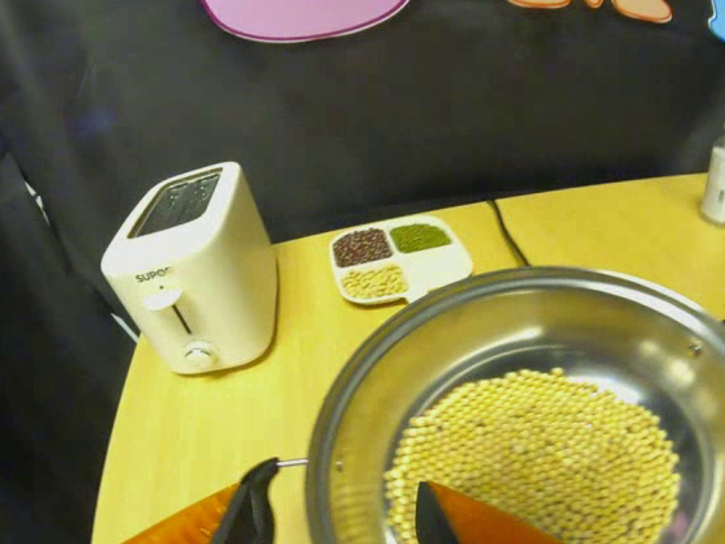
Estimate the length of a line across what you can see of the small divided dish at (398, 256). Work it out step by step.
Real span ≈ 15.7 cm
Opposite edges: (334, 273), (463, 248)
Span in pixels = √((463 − 334)² + (273 − 248)²) = 131 px
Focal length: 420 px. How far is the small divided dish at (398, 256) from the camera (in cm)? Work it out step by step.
Depth = focal length × real span / span in pixels = 420 × 15.7 / 131 = 50.3 cm
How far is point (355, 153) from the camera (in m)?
0.53
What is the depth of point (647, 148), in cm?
48.4
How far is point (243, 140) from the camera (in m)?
0.50
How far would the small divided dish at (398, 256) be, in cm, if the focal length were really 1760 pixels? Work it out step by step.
Depth = focal length × real span / span in pixels = 1760 × 15.7 / 131 = 210.9 cm
